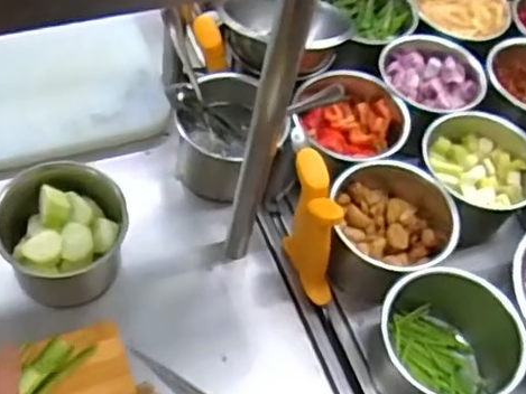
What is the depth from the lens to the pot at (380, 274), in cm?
68.5
